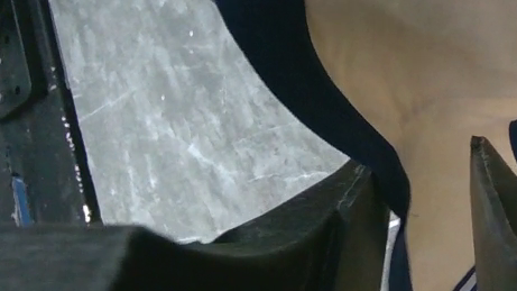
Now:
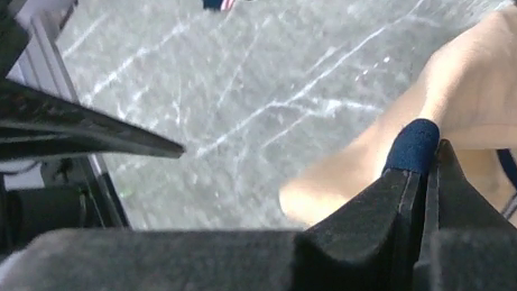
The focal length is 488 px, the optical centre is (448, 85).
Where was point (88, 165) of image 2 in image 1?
out of view
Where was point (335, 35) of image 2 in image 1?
out of view
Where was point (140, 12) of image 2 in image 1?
out of view
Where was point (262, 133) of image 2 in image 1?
out of view
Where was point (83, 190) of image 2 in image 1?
out of view
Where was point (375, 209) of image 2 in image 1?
on the gripper
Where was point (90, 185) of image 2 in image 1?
out of view
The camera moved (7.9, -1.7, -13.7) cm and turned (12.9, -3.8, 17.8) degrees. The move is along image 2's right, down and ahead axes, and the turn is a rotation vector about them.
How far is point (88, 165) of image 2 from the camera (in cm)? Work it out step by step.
In image 1: out of view, so can't triangulate
Depth ≈ 52.9 cm
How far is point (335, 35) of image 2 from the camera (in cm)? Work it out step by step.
In image 1: out of view, so can't triangulate
Depth ≈ 39.0 cm
